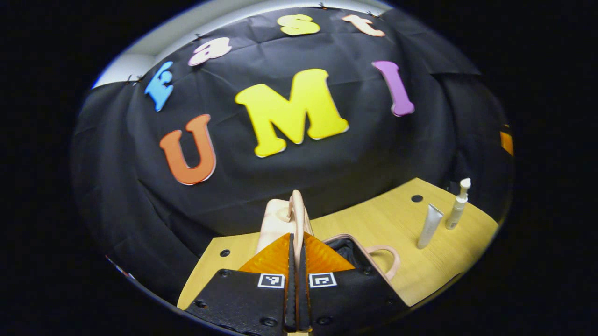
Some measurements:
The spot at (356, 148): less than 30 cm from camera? nope
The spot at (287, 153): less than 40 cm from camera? nope
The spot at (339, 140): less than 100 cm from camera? yep
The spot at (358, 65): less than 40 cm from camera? nope
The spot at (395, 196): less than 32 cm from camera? nope
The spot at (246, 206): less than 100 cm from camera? yep
